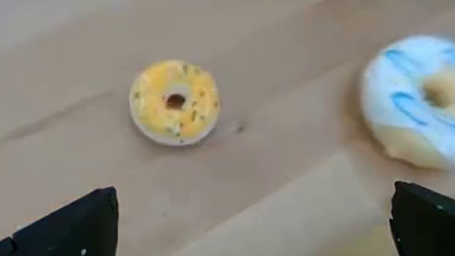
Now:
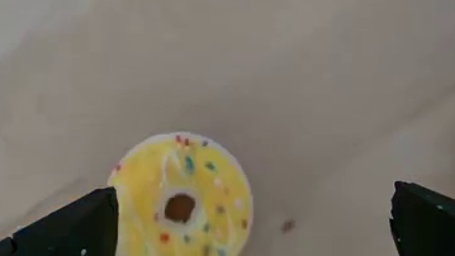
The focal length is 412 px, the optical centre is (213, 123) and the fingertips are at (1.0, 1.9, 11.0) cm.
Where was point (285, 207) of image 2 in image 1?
[239, 118]
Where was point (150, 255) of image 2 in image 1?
[159, 113]
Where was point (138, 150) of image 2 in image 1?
[156, 64]
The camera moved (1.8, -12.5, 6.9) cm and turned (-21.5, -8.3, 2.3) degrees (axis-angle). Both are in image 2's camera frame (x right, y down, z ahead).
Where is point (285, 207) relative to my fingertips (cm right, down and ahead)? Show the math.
Same point in image 1: (239, 118)
Lens distortion: small
Without the rotation = (239, 118) rotated by (21.5, 8.3, -2.3) degrees = (302, -50)
Disparity in y = -50 - 207 = -257 px
Pixels from centre = -50 - 123 = -173 px
Depth = (focal length × move down - pixels from centre × move ahead) / disparity = (412 × (-12.5) - (-173) × 6.9) / (-257) = (-5150 - (-1193.7)) / (-257) = -3956.3 / (-257) = 15.4 cm
Right of the camera = (x - centre x) × depth / focal length = (285 - 213) × 15.4 / 412 = 2.7 cm
Down from the camera = (y - centre y) × depth / focal length = (207 - 123) × 15.4 / 412 = 3.1 cm
Offset = (right, down, depth) - fingertips = (2.7, 3.1, 15.4) - (1.0, 1.9, 11.0) = (1.7, 1.2, 4.4) cm
Is that point where the fingertips would close? no
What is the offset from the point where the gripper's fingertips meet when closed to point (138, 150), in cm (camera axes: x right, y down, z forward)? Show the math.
Same point in image 1: (156, 64)
Lens distortion: small
Without the rotation = (156, 64) rotated by (21.5, 8.3, -2.3) degrees = (207, -108)
Disparity in y = -108 - 150 = -258 px
Pixels from centre = -108 - 123 = -231 px
Depth = (focal length × move down - pixels from centre × move ahead) / disparity = (412 × (-12.5) - (-231) × 6.9) / (-258) = (-5150 - (-1593.9)) / (-258) = -3556.1 / (-258) = 13.8 cm
Right of the camera = (x - centre x) × depth / focal length = (138 - 213) × 13.8 / 412 = -2.5 cm
Down from the camera = (y - centre y) × depth / focal length = (150 - 123) × 13.8 / 412 = 0.9 cm
Offset = (right, down, depth) - fingertips = (-2.5, 0.9, 13.8) - (1.0, 1.9, 11.0) = (-3.5, -1.0, 2.8) cm
Is that point where the fingertips would close? no
